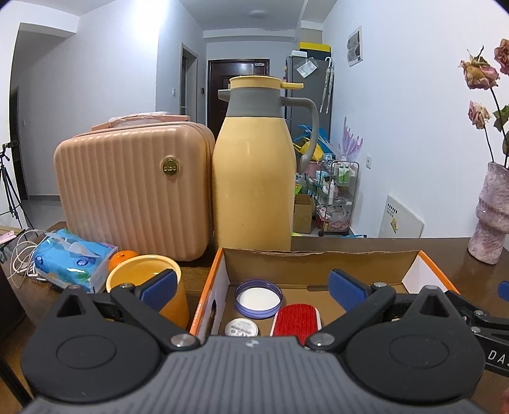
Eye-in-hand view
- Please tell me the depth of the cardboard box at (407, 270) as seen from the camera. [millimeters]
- The cardboard box at (407, 270) sits about 336 millimeters away.
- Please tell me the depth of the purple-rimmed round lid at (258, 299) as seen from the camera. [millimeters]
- The purple-rimmed round lid at (258, 299) sits about 320 millimeters away.
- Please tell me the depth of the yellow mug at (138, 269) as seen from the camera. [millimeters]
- The yellow mug at (138, 269) sits about 288 millimeters away.
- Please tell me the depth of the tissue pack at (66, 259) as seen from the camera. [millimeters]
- The tissue pack at (66, 259) sits about 277 millimeters away.
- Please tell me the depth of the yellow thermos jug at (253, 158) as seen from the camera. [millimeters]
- The yellow thermos jug at (253, 158) sits about 333 millimeters away.
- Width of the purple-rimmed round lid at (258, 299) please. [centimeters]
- It's about 6.6 centimeters across.
